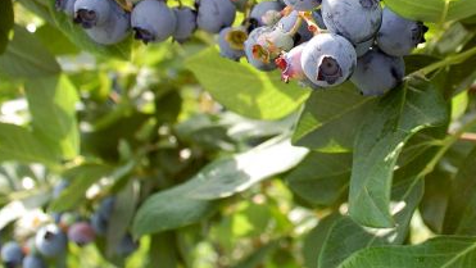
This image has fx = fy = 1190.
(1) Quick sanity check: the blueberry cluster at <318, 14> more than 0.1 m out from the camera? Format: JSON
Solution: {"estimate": true}
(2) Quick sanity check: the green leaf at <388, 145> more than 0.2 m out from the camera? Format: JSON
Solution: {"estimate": true}
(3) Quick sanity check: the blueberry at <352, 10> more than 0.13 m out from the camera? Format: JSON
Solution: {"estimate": true}
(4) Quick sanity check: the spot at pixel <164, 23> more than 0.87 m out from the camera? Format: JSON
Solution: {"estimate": false}
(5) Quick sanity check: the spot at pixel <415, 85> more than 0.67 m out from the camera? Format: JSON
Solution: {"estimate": false}
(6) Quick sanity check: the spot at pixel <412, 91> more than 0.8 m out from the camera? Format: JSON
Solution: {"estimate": false}
